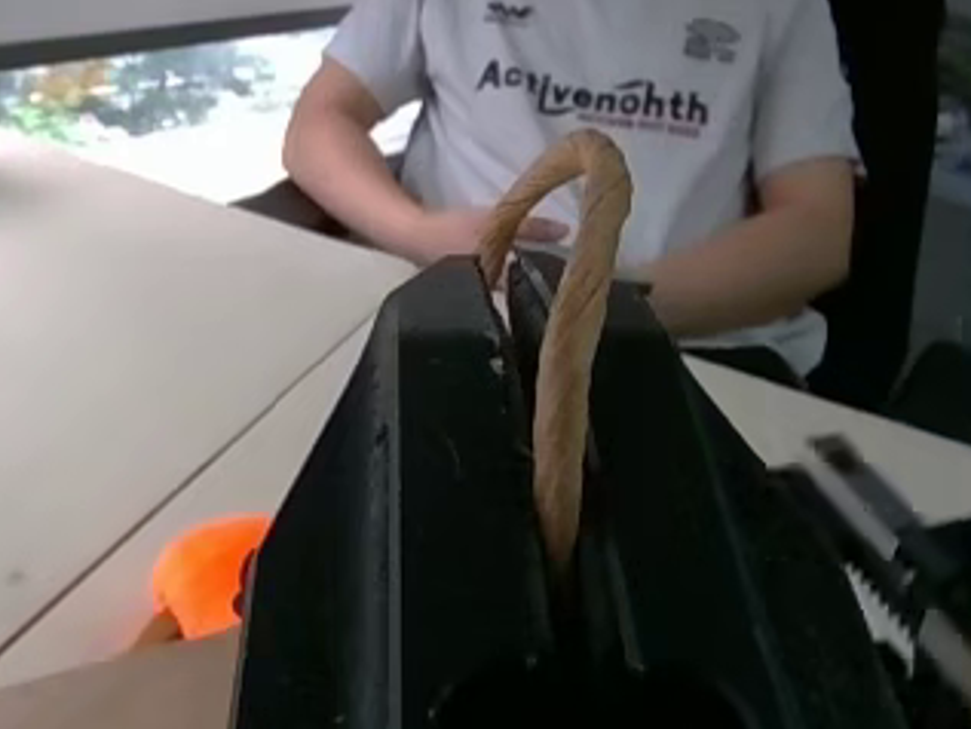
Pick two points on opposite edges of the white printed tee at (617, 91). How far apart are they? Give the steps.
Actual size ~ 48.2 cm
Endpoints: (333, 40), (849, 133)
Size in pixels = sqrt((849 - 333)**2 + (133 - 40)**2) = 524 px
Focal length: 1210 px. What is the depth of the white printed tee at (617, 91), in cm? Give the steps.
Distance = focal length * actual size / size in pixels = 1210 * 48.2 / 524 = 111.3 cm
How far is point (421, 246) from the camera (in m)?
0.99
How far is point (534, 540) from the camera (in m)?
0.06
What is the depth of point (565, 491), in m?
0.07
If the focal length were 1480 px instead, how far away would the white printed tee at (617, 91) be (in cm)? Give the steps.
Distance = focal length * actual size / size in pixels = 1480 * 48.2 / 524 = 136.1 cm
